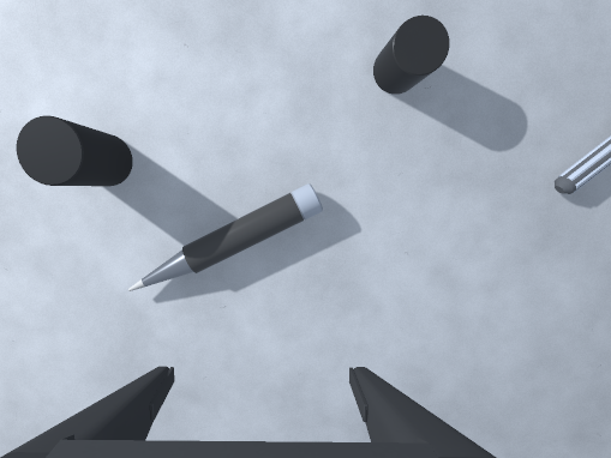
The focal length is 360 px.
> How far in front of the end effector tip, along its axis, is the cylinder seen at column 71, row 154? [inches]
The cylinder seen at column 71, row 154 is 1.5 in ahead.
> What planar nudge makes the fingers point straight at the cylinder seen at column 411, row 54? [inches]
2.8 in right and 5.3 in up.
> Based on the hand-eye camera, up or down to aim at the cylinder seen at column 71, row 154?
It has to go up to point at the cylinder seen at column 71, row 154.
> How far in the gripper's pointing direction does the cylinder seen at column 411, row 54 lie beyond the fingertips? [inches]
2.4 in or so.
